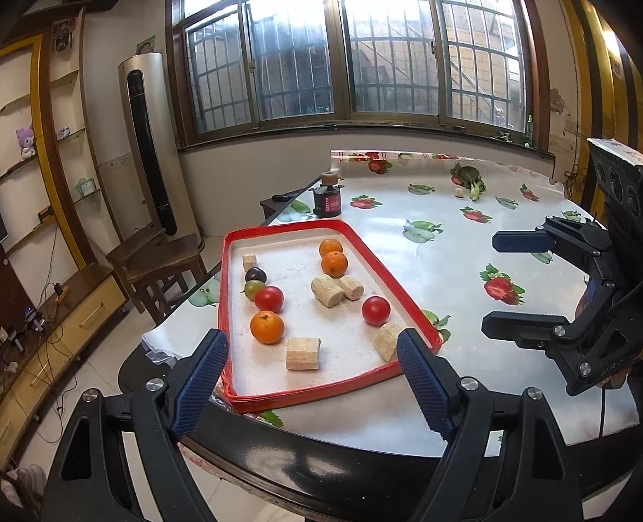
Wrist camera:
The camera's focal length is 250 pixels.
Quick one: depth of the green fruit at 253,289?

approximately 11.8 in

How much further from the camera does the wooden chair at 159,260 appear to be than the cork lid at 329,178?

approximately 20.3 in

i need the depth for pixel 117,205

approximately 60.5 in

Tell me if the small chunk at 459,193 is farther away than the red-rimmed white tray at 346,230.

yes

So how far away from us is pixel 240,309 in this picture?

approximately 11.7 in

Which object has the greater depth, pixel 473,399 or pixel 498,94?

pixel 498,94

